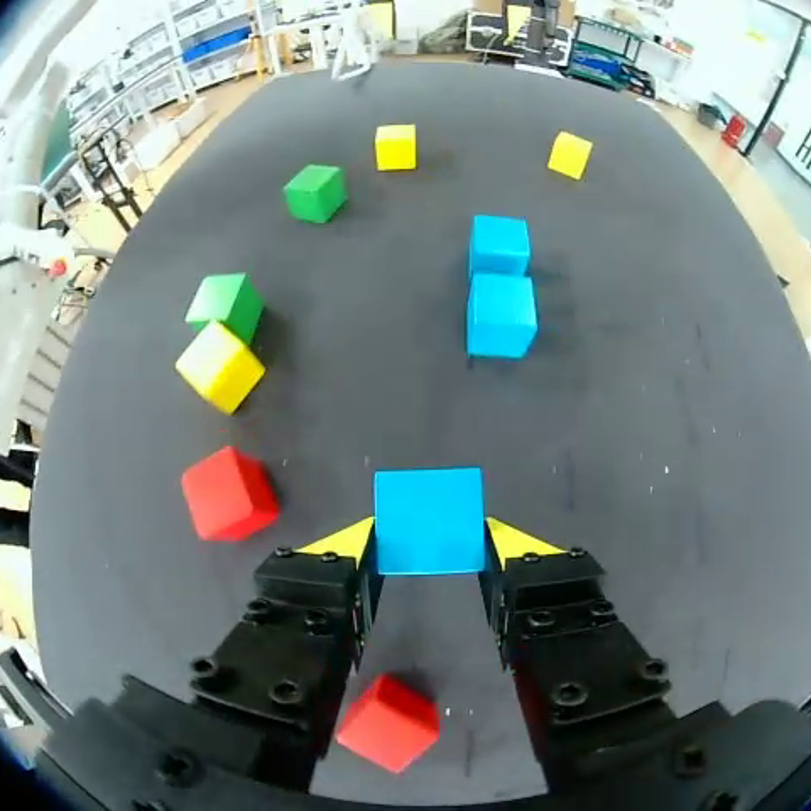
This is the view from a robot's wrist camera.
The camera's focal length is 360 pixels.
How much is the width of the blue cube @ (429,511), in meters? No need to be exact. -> 0.03 m
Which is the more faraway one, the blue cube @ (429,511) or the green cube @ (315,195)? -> The green cube, I'd say.
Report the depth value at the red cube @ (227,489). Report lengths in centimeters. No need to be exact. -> The red cube @ (227,489) sits about 12 cm away.
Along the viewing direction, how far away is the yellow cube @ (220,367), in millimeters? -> Looks like 142 mm.
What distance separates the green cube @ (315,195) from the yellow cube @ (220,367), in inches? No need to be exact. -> Straight line: 5 in.
